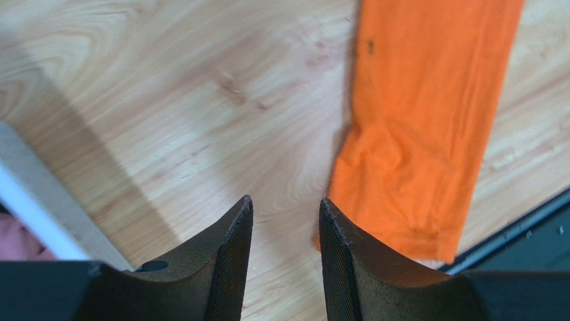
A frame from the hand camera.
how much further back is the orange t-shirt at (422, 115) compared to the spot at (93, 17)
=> From the camera, the orange t-shirt at (422, 115) is more distant than the spot at (93, 17) by 6.2 cm.
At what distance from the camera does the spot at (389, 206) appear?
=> The distance from the camera to the spot at (389, 206) comes out to 34.3 cm.
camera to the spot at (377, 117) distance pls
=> From where the picture was taken, the spot at (377, 117) is about 31.7 cm away.
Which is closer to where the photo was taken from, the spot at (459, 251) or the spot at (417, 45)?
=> Checking the spot at (459, 251) against the spot at (417, 45), the one with less depth is the spot at (417, 45).
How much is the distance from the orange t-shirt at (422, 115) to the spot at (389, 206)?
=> Measured in 3D, the distance from the orange t-shirt at (422, 115) to the spot at (389, 206) is 9.9 cm.
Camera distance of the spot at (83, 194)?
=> The distance between the lens and the spot at (83, 194) is 29.6 cm.
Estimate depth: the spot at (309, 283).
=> In this image, the depth of the spot at (309, 283) is roughly 35.2 cm.
